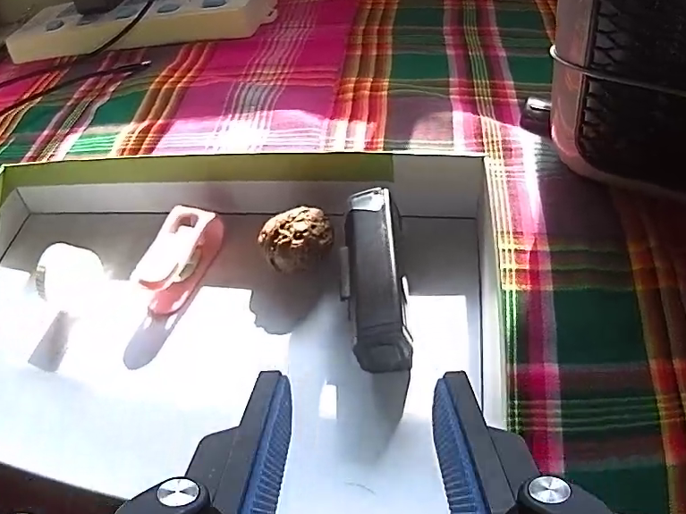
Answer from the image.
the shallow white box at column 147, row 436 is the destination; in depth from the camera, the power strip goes closer
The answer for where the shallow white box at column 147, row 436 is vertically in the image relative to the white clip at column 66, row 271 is down.
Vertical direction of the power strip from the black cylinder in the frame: up
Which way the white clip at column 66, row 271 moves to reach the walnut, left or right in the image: right.
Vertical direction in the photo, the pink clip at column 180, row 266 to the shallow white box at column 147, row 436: down.
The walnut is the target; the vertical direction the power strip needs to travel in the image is down.
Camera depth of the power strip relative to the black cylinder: farther.
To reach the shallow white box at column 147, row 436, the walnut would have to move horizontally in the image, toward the left.
